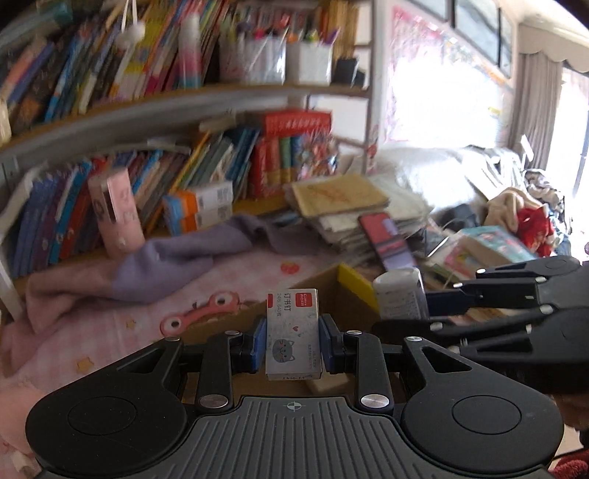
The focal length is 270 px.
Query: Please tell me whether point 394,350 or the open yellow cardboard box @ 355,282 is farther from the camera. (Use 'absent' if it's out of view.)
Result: the open yellow cardboard box @ 355,282
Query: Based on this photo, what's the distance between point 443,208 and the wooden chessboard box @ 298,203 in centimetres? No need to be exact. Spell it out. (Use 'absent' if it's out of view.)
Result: absent
